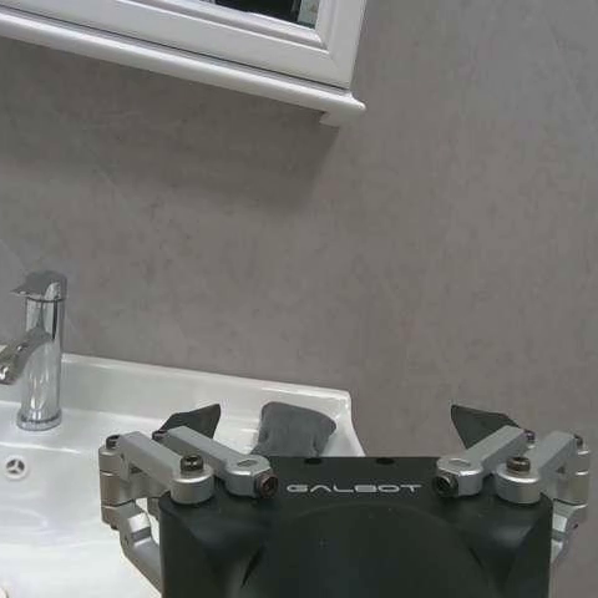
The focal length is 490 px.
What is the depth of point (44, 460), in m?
0.56
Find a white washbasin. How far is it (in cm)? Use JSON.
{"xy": [10, 498], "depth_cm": 54.9}
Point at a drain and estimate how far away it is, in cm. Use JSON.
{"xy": [15, 470], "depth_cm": 55.5}
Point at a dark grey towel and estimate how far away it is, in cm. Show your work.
Location: (292, 430)
Opposite edges: (260, 426), (327, 442)
Span in the image = √((327 - 260)² + (442 - 426)²) = 69 px
Real span ≈ 8.8 cm
Distance = focal length · real span / span in the image = 490 · 8.8 / 69 = 62.5 cm
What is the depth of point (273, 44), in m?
0.51
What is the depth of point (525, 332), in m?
0.76
